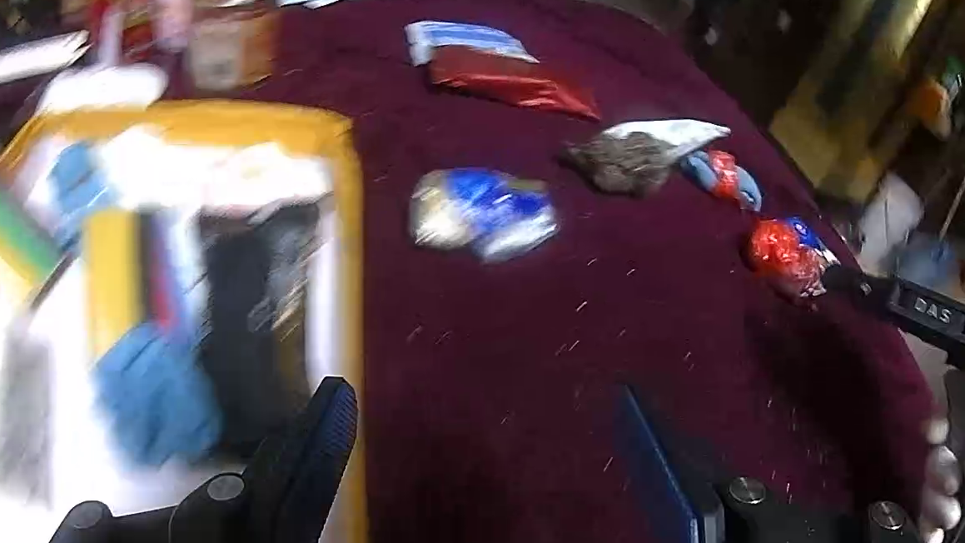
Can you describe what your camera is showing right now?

My view is a blurry look down at a dark maroon surface with small wrapped items scattered on it, a yellow-rimmed container of assorted things on the left, and gripper jaws at the bottom.

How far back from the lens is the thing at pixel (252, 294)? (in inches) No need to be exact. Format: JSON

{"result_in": 8}

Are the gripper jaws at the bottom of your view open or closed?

Open

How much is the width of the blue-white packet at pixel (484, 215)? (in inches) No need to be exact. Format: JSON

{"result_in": 2}

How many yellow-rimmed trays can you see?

Just one

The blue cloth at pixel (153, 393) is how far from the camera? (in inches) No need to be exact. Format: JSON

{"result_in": 7}

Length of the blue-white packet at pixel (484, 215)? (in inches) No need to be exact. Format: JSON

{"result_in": 4}

